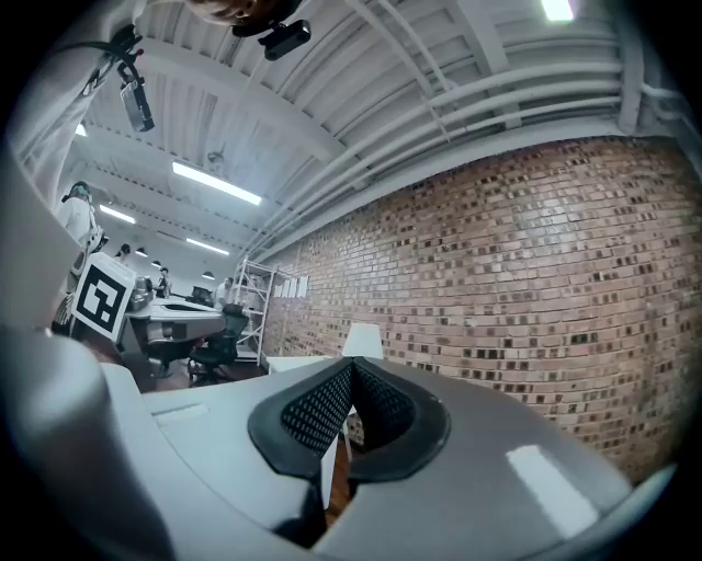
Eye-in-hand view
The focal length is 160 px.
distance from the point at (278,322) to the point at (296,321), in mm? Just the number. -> 615
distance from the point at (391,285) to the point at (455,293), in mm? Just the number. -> 478
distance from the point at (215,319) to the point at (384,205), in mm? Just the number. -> 1633
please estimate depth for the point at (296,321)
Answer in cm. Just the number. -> 207
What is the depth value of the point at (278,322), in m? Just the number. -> 2.45
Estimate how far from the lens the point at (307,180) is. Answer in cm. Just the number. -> 216
